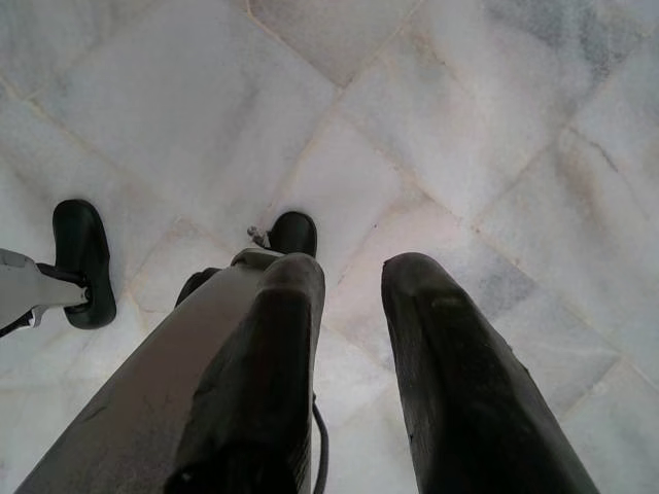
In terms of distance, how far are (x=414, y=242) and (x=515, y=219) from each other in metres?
0.156

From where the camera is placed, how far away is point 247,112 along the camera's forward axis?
597 millimetres

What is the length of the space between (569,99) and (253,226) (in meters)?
0.500

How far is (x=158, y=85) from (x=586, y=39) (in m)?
0.620

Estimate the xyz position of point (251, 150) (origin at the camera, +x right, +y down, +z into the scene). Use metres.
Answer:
(-0.114, -0.138, 0.604)

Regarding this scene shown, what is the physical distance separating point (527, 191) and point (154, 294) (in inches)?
23.11

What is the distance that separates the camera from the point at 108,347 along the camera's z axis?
648 mm

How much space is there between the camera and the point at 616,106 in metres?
0.601

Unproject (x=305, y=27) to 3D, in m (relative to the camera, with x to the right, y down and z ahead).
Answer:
(-0.034, -0.308, 0.581)

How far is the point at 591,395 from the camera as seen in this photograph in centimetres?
66.2

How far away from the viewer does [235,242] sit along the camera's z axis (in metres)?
0.619

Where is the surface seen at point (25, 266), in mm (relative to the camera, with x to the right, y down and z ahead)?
(-354, 25, 478)

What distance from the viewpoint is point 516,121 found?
0.600 meters

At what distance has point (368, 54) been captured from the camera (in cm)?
58.5

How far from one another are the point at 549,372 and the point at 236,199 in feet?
1.835

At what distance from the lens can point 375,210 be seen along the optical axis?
2.011 ft

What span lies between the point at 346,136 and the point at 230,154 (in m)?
0.173

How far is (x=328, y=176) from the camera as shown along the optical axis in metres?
0.606
